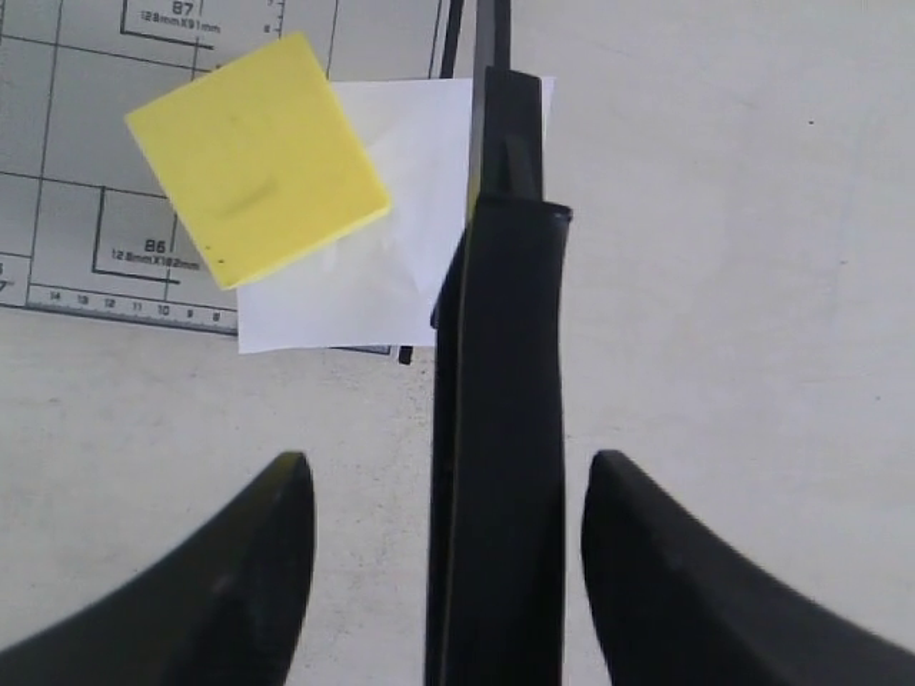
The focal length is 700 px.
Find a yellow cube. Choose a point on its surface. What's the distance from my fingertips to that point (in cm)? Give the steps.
Where the fingertips would meet: at (451, 499), depth ≈ 12.0 cm
Yellow cube: at (259, 159), depth ≈ 22.1 cm
Forward = object depth − fingertip depth = 22.1 − 12.0 = 10.1 cm
Right of the fingertips ≈ -6.0 cm
Down from the fingertips ≈ -8.0 cm
Distance = √(forward² + right² + down²) = √(10.1² + (-6.0)² + (-8.0)²) = 14.2 cm
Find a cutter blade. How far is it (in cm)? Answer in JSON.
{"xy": [501, 430], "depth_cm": 10.8}
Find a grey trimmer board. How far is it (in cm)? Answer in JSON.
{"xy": [86, 172], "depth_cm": 27.3}
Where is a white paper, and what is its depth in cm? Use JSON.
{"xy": [388, 273], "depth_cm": 28.3}
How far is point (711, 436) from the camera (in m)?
0.350
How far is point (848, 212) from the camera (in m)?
0.347
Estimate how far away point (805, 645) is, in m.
0.066
